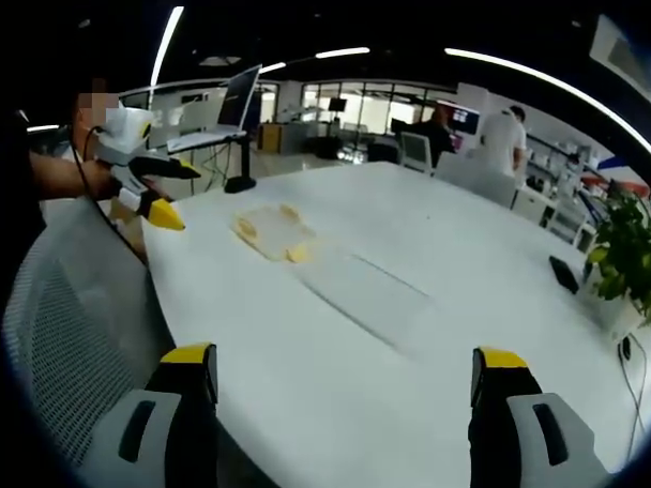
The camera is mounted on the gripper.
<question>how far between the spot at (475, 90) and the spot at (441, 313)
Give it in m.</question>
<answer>6.8 metres</answer>
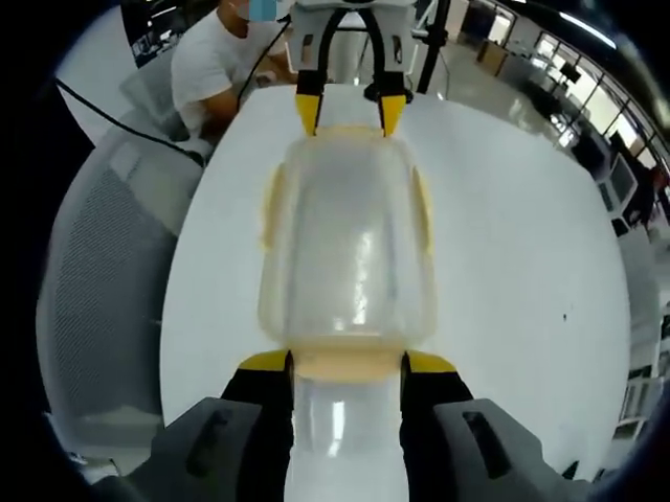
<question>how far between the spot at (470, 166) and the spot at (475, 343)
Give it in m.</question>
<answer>0.3 metres</answer>
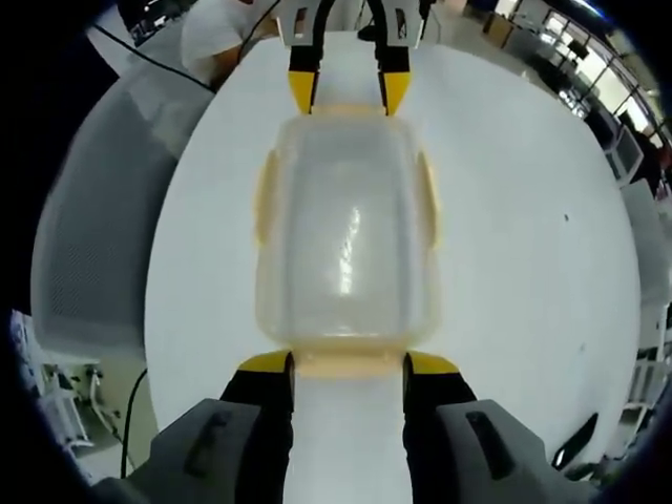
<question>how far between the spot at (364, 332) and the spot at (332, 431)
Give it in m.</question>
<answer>0.1 metres</answer>
